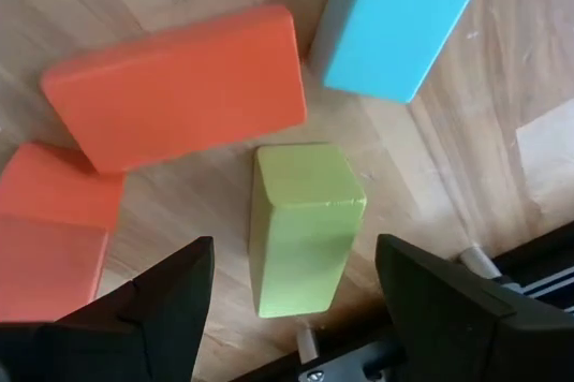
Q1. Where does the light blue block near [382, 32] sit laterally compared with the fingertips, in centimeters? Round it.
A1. Right: 2 centimeters.

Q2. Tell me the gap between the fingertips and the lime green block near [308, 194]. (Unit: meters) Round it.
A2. Roughly 0.02 meters.

